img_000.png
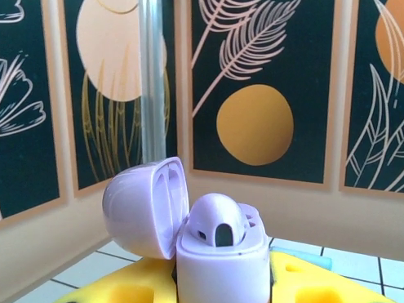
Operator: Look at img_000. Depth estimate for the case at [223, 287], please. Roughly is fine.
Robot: Approximately 61 millimetres
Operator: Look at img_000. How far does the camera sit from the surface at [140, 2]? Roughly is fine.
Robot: Approximately 744 millimetres
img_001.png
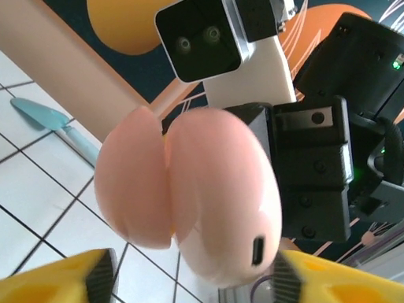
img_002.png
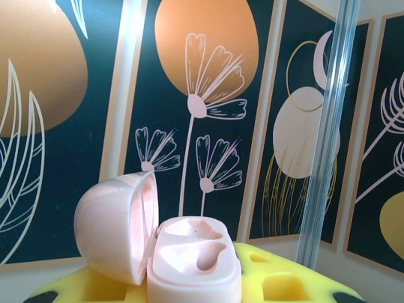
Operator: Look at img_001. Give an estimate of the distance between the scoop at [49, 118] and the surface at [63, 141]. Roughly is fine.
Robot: Approximately 45 millimetres
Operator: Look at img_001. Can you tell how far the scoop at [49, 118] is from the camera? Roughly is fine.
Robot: Approximately 487 millimetres
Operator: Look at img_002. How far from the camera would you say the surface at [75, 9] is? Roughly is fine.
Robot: Approximately 451 millimetres
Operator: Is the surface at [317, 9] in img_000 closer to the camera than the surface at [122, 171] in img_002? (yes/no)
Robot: No
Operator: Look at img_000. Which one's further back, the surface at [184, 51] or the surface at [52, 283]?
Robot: The surface at [184, 51]
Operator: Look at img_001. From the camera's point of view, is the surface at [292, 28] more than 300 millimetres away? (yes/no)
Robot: Yes
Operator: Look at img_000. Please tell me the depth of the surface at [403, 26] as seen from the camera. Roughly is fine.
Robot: Approximately 553 millimetres
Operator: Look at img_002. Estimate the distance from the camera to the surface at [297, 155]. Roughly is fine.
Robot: Approximately 819 millimetres
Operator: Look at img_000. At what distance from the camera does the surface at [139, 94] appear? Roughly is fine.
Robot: Approximately 778 millimetres
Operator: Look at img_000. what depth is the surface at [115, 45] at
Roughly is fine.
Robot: Approximately 690 millimetres
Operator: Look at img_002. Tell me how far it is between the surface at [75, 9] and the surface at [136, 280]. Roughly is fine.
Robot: Approximately 494 millimetres
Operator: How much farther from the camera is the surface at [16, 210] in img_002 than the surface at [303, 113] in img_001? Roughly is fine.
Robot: 284 millimetres
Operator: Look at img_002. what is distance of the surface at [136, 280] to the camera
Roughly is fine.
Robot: Approximately 68 millimetres
